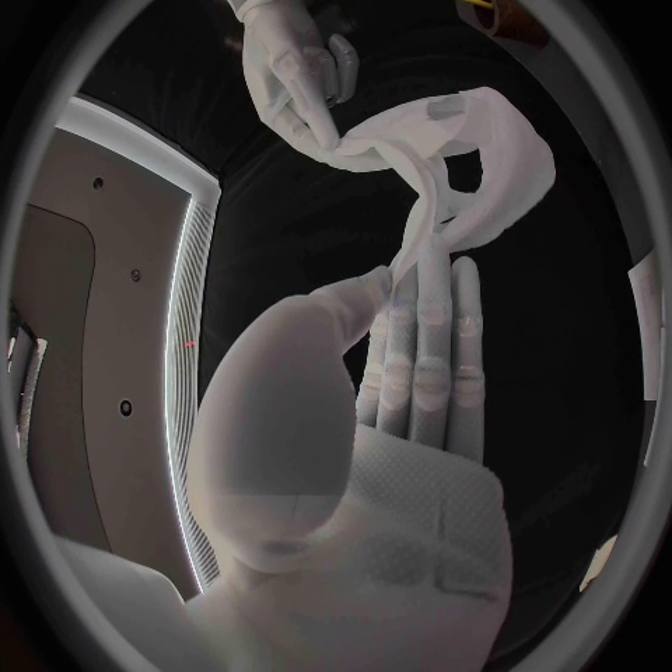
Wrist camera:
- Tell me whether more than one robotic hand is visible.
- Yes, two robotic hands are visible.
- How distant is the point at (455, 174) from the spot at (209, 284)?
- Roughly 1.43 metres
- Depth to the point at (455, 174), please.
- Roughly 0.40 metres
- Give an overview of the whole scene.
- A large pale robotic hand reaches up from the bottom, and a second one reaches down from the top, with a whitish strip of soft material looped between them. Behind them is a dark surface, with a grey panel and a bright ribbed edge on the left. A dark rounded border frames the view.
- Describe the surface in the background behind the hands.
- It is a dark, nearly black surface.
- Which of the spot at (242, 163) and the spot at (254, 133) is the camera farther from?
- The spot at (242, 163)
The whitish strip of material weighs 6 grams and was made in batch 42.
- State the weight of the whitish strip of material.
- The whitish strip of material weighs 6 grams.
